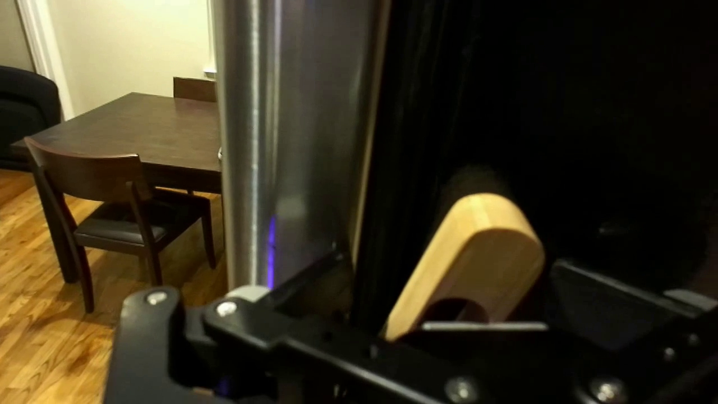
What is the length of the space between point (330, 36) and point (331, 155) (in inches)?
1.37

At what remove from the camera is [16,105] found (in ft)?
7.286

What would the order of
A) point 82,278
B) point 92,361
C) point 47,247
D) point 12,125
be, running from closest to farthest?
point 92,361
point 82,278
point 47,247
point 12,125

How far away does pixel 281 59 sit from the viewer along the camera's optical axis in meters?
0.115

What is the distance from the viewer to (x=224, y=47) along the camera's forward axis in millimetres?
121

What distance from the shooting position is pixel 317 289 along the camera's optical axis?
10.9 cm

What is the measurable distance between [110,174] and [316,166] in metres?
1.411

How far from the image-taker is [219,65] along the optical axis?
0.126m

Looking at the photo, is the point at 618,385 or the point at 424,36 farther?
the point at 424,36

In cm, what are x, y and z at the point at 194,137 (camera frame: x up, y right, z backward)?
(24.3, -62.3, -153.7)

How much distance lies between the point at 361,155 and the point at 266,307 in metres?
0.056

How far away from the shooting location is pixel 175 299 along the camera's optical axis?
0.101 meters

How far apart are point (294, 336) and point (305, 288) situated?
2.2cm

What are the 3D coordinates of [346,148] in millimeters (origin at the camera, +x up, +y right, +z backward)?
(17, -5, -129)

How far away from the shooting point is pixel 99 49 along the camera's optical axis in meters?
2.348

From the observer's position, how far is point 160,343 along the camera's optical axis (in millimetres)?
88

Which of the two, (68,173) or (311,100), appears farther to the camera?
(68,173)

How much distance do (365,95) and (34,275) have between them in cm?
233.5

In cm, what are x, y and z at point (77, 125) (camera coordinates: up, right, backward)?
(28.1, -103.1, -149.5)

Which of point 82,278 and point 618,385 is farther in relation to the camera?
point 82,278

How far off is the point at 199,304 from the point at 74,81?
3037mm

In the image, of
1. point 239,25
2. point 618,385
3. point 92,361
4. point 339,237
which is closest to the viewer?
point 618,385

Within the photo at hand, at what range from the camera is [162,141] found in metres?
1.469
